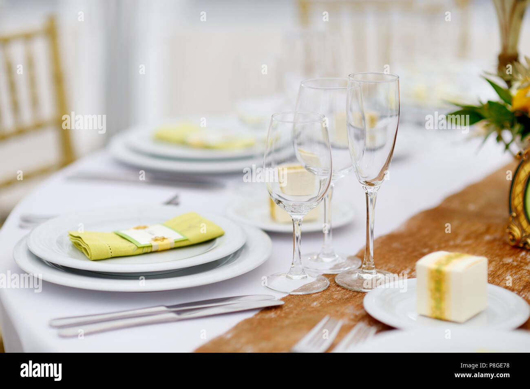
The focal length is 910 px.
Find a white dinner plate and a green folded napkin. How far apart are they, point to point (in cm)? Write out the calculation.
White dinner plate: at (155, 281), depth ≈ 90.1 cm
Green folded napkin: at (127, 247), depth ≈ 95.6 cm
Offset across the image ≈ 4.7 cm
Depth offset = 95.6 - 90.1 = 5.5 cm
Total distance = √(offset across the image² + depth offset²) = √(4.7² + 5.5²) = 7.2 cm
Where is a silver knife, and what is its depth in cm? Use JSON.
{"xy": [164, 317], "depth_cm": 84.9}
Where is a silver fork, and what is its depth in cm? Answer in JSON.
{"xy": [42, 218], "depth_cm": 112.2}
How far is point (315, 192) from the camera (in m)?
0.911
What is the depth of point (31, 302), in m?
0.890
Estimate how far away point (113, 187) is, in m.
1.297
